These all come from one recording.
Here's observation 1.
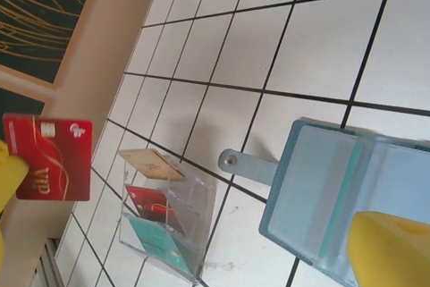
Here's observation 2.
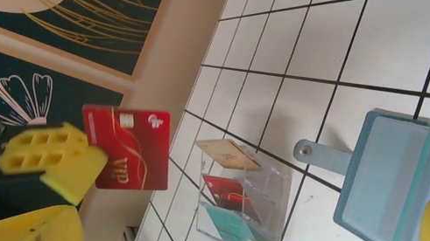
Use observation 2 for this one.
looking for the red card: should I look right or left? left
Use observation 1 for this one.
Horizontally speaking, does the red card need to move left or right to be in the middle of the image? right
